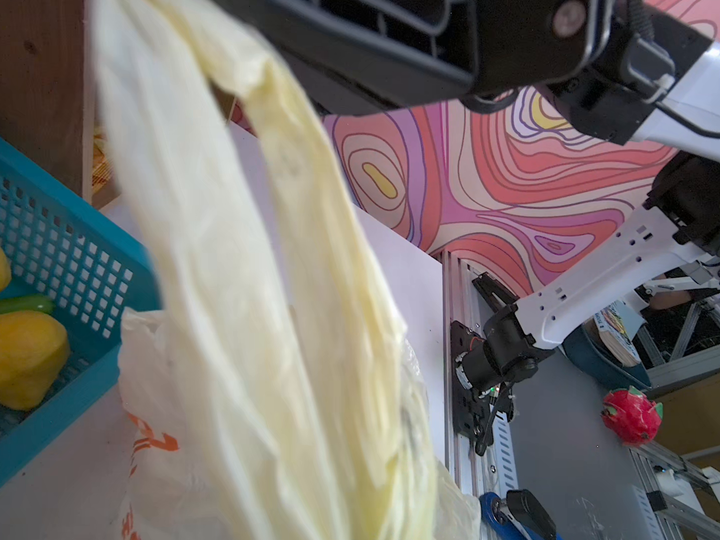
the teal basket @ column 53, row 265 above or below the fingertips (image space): above
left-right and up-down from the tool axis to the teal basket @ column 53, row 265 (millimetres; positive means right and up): -266, -28
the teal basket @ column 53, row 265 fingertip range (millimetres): 329
